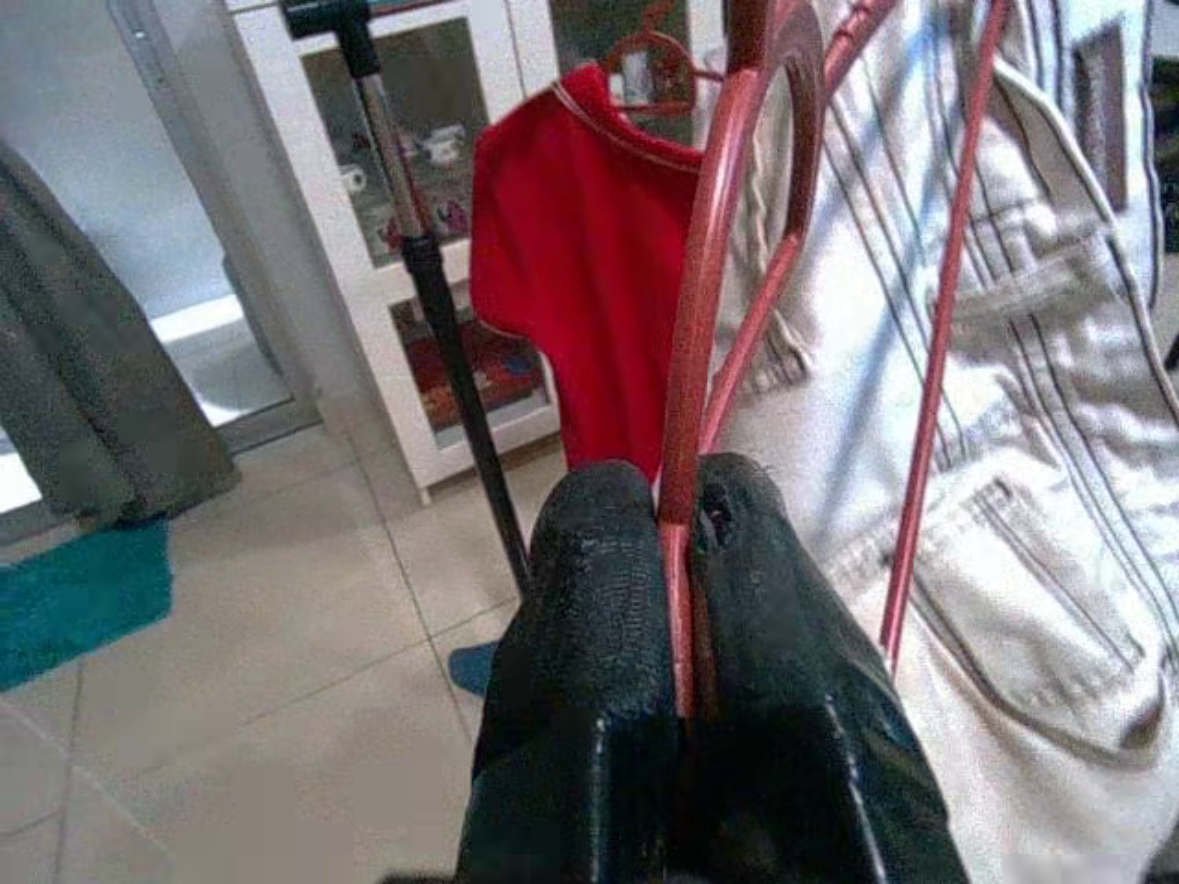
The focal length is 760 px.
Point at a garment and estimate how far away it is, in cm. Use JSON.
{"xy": [583, 197], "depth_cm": 71.2}
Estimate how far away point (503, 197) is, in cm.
73.8
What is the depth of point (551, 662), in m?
0.061
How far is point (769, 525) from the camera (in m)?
0.073
